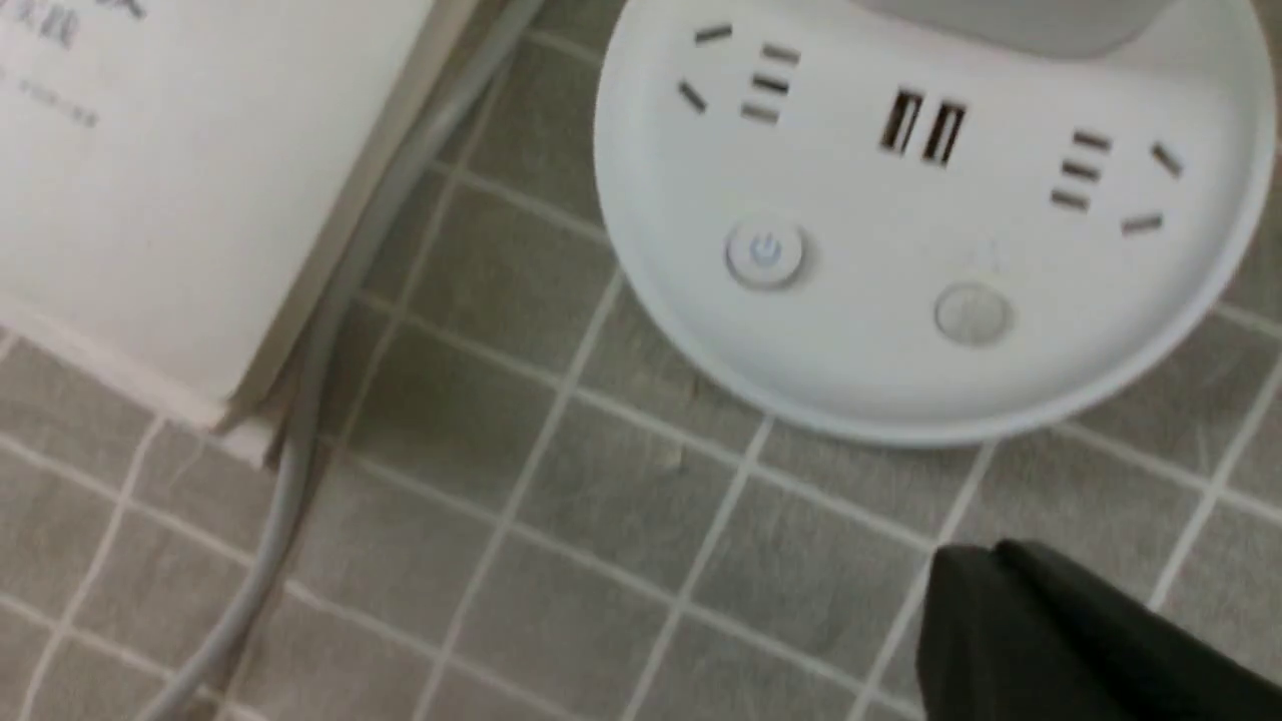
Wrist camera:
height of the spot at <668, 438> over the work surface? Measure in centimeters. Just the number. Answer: 0.0
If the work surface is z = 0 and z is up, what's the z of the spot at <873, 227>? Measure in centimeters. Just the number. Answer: 3.1
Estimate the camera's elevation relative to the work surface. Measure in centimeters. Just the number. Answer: 21.7
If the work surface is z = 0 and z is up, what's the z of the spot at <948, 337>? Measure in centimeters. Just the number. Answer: 3.1
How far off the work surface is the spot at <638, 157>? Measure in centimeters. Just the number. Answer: 2.8
